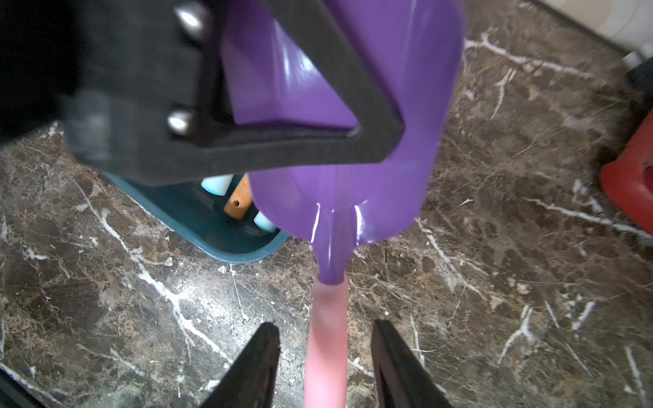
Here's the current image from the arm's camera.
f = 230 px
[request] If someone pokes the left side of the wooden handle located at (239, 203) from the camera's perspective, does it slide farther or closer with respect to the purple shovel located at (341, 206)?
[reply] Closer
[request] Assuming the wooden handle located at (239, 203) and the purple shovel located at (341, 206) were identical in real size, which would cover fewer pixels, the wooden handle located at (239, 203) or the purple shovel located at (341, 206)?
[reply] The wooden handle
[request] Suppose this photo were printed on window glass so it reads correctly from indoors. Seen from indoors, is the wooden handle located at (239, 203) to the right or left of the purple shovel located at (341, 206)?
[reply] Left
